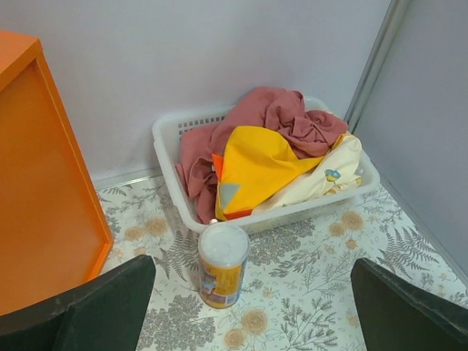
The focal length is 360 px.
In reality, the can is 0.057 meters wide.
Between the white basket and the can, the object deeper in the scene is the white basket.
